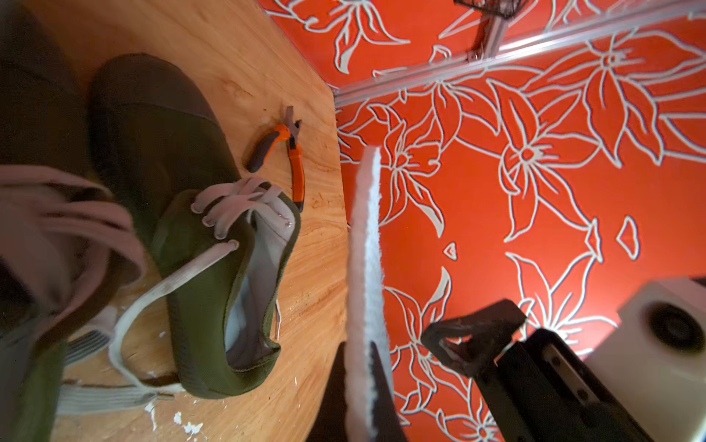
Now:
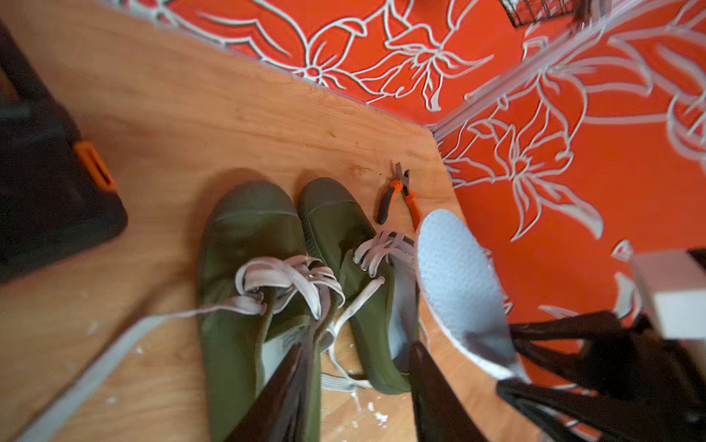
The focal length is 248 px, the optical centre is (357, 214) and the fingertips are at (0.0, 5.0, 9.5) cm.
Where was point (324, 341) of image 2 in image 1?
[84, 341]
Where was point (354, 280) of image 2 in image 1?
[185, 239]
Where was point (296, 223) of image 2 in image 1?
[67, 105]
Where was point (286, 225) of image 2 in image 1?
[31, 94]
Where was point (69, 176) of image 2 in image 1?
out of view
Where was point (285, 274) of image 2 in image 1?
out of view
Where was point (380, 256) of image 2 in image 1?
[238, 210]
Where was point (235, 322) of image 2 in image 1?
out of view
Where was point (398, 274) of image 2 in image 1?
[261, 241]
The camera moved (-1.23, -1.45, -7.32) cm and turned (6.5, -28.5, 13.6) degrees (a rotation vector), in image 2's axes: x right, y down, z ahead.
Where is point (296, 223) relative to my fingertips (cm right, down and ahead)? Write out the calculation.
Match in image 1: (67, 105)
Lens distortion: small
Corrected for the turn = (67, 105) rotated by (-6.5, 28.5, -13.6) degrees = (257, 201)
Disparity in x = 257 − 296 = -39 px
Pixels from centre = 257 − 357 = -100 px
Depth = (focal length × move right − pixels from centre × move ahead) / disparity = (248 × (-1.23) − (-100) × (-7.32)) / (-39) = (-305.04 − 732) / (-39) = -1037.04 / (-39) = 26.6 cm
Right of the camera = (x − centre x) × depth / focal length = (296 − 357) × 26.6 / 248 = -6.5 cm
Down from the camera = (y − centre y) × depth / focal length = (223 − 214) × 26.6 / 248 = 1.0 cm
From the fingertips = (right, down, depth) − fingertips = (-6.5, 1.0, 26.6) − (0.0, 5.0, 9.5) = (-6.5, -4.0, 17.1) cm
If I closed now, would that point be between the fingertips? no
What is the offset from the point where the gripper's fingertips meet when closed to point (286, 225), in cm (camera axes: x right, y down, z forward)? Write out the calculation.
Match in image 1: (31, 94)
Lens distortion: small
Corrected for the turn = (31, 94) rotated by (-6.5, 28.5, -13.6) degrees = (240, 200)
Disparity in x = 240 − 286 = -46 px
Pixels from centre = 240 − 357 = -117 px
Depth = (focal length × move right − pixels from centre × move ahead) / disparity = (248 × (-1.23) − (-117) × (-7.32)) / (-46) = (-305.04 − 856.44) / (-46) = -1161.48 / (-46) = 25.2 cm
Right of the camera = (x − centre x) × depth / focal length = (286 − 357) × 25.2 / 248 = -7.2 cm
Down from the camera = (y − centre y) × depth / focal length = (225 − 214) × 25.2 / 248 = 1.1 cm
From the fingertips = (right, down, depth) − fingertips = (-7.2, 1.1, 25.2) − (0.0, 5.0, 9.5) = (-7.2, -3.9, 15.7) cm
If I closed now, would that point be between the fingertips? no
